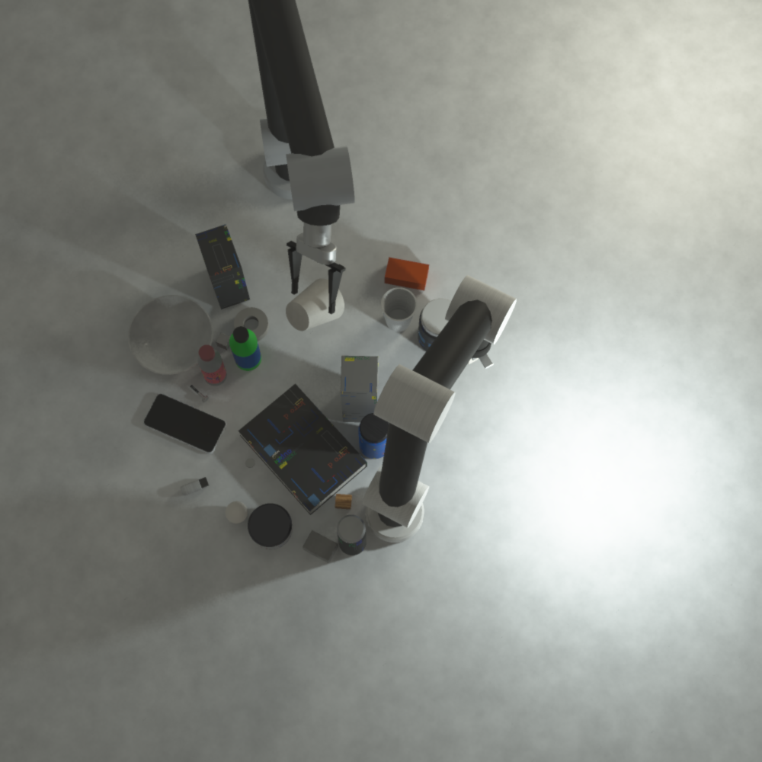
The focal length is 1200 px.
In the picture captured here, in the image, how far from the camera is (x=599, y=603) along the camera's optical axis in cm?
228.7

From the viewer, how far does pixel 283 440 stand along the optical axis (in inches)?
92.63

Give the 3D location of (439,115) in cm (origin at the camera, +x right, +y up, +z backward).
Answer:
(12.7, 57.8, -262.1)

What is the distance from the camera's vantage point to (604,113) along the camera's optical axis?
2.62 m

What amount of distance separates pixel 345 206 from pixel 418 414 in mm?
909

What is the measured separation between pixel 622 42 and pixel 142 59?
41.93 inches

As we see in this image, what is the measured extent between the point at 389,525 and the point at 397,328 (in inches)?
16.03

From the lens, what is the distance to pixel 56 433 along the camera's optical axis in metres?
2.39

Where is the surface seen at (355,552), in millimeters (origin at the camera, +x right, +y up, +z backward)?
(-48, -324, -2279)

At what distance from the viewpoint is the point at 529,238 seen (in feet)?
8.29

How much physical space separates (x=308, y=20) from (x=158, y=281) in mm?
700

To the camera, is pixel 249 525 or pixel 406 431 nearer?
pixel 406 431

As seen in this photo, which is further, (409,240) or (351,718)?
(409,240)

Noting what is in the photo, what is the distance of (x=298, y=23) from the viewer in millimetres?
2025

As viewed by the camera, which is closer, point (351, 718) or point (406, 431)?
point (406, 431)

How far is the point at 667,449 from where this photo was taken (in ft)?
7.82

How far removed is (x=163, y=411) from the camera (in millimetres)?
2396
